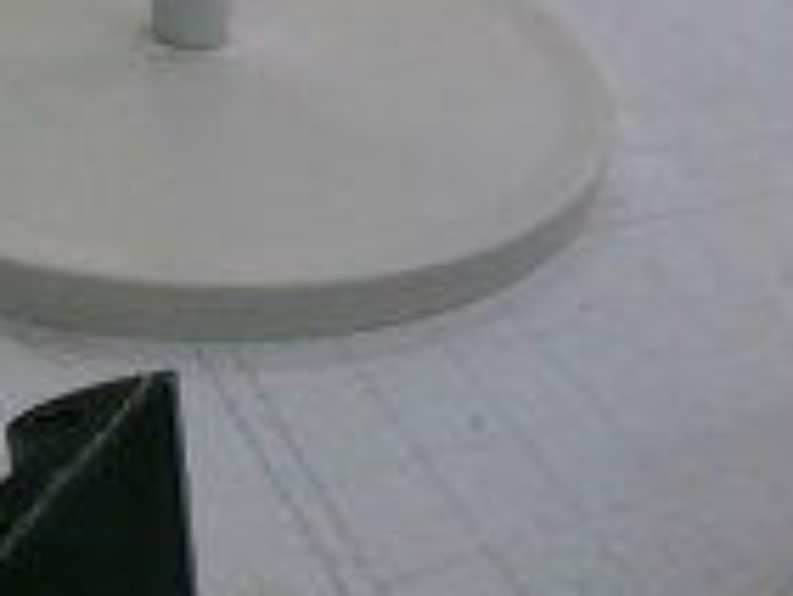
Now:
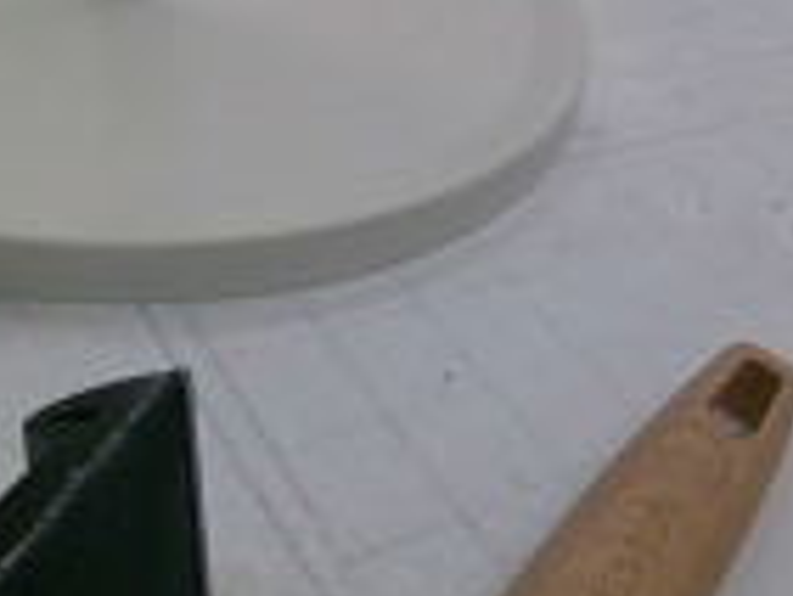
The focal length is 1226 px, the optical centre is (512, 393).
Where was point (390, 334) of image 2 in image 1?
[424, 380]
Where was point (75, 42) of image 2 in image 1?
[138, 96]
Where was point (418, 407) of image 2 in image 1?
[449, 449]
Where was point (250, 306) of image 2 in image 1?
[294, 348]
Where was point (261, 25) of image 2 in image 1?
[309, 89]
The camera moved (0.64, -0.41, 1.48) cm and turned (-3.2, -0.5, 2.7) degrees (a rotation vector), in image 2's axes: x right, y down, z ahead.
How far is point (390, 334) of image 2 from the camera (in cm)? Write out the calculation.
Same point in image 1: (424, 380)
Lens distortion: small
Without the rotation = (424, 380) rotated by (3.2, 0.5, -2.7) degrees = (432, 315)
Shift in x = 432 − 390 = 42 px
Pixels from centre = 432 − 512 = -80 px
Depth = (focal length × move right − pixels from centre × move ahead) / shift = (1226 × 0.64 − (-80) × 1.48) / 42 = (784.64 − (-118.4)) / 42 = 903.04 / 42 = 21.5 cm
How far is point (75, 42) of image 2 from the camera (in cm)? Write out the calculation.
Same point in image 1: (138, 96)
Lens distortion: small
Without the rotation = (138, 96) rotated by (3.2, 0.5, -2.7) degrees = (129, 41)
Shift in x = 129 − 75 = 54 px
Pixels from centre = 129 − 512 = -383 px
Depth = (focal length × move right − pixels from centre × move ahead) / shift = (1226 × 0.64 − (-383) × 1.48) / 54 = (784.64 − (-566.84)) / 54 = 1351.48 / 54 = 25.0 cm
